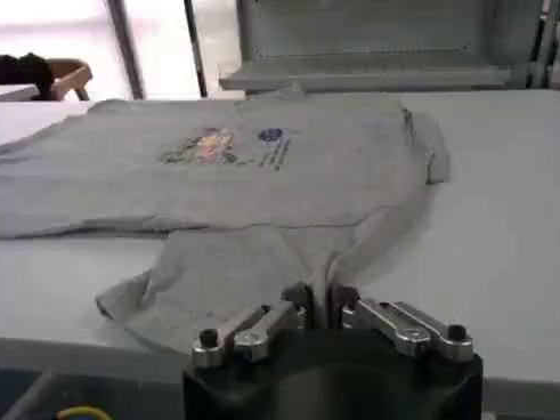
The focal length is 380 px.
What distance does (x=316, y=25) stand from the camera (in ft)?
4.786

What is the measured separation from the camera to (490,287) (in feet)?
0.720

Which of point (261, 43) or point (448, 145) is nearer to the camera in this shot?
point (448, 145)

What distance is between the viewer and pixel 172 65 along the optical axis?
192.2cm

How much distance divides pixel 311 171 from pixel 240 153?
0.107 m

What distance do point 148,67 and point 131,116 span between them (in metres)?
1.499

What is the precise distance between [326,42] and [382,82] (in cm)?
45.0

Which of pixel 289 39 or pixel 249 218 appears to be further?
pixel 289 39

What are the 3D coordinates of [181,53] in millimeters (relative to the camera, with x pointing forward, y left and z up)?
(1875, 469, 756)

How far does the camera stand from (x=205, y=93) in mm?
1180

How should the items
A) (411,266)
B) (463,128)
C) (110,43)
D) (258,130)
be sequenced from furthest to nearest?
(110,43) > (258,130) > (463,128) > (411,266)

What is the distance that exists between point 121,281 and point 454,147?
360 millimetres

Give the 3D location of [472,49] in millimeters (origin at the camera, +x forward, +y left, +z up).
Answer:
(1312, -696, 578)

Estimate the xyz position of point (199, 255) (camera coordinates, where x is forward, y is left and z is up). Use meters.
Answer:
(0.268, 0.056, -0.031)

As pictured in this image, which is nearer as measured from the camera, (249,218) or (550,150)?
(249,218)

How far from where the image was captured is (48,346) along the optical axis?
22.6 centimetres

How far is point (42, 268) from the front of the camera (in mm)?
290

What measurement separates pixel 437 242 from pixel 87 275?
25.0 centimetres

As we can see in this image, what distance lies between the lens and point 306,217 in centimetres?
30.6

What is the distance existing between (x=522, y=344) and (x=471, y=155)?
25.7 centimetres

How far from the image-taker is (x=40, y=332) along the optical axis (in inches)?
9.15

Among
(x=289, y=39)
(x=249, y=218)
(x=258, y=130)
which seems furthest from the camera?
(x=289, y=39)

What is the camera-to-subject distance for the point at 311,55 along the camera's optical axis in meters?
1.470
